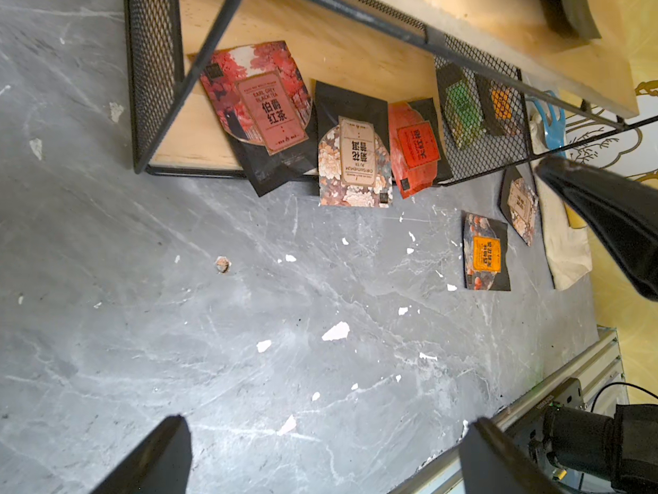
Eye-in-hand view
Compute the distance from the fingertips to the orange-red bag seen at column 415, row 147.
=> 0.280 m
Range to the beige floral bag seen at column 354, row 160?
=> 0.284 m
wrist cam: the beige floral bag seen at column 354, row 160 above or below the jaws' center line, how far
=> Up 0.010 m
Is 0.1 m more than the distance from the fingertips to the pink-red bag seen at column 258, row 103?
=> No
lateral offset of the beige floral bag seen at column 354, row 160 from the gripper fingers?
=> Right 0.027 m
